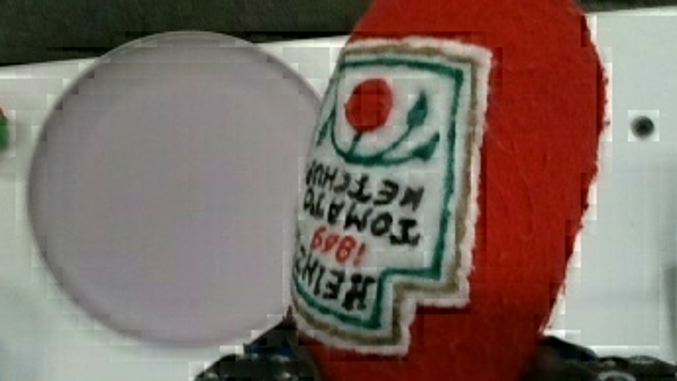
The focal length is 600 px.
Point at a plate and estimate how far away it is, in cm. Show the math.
Location: (171, 148)
Edges: (143, 337), (192, 33)
Size in the image = √((192 - 143)² + (337 - 33)²) = 308 px
Actual size ≈ 23.6 cm
Depth = focal length × actual size / size in the image = 600 × 23.6 / 308 = 46.0 cm
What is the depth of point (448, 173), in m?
0.133
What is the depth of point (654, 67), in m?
0.455
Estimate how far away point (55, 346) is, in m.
0.489
